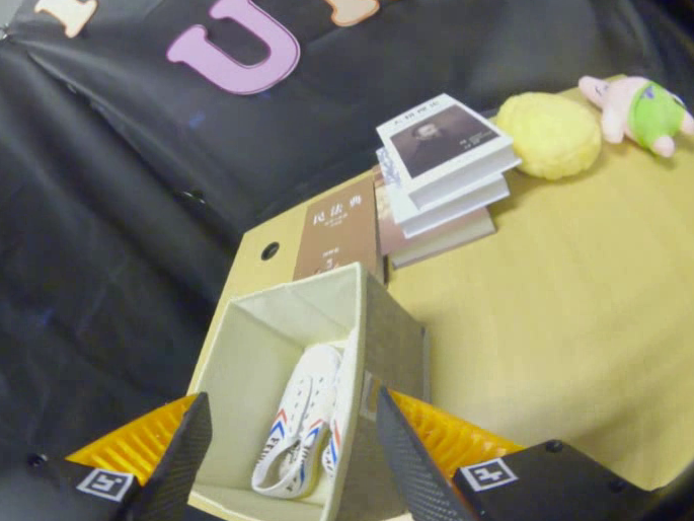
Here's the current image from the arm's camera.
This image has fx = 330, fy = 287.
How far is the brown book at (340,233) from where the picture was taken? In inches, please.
23.3 in or so.
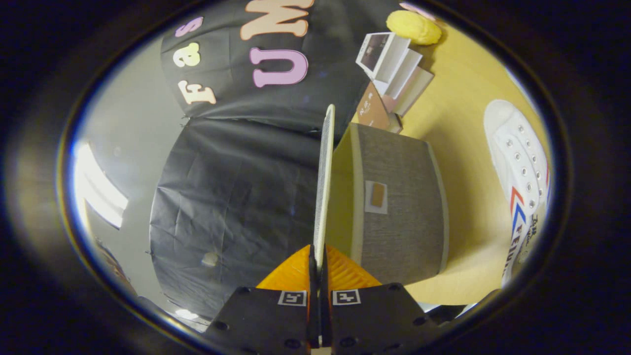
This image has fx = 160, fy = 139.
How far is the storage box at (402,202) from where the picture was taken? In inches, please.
7.3 in or so.
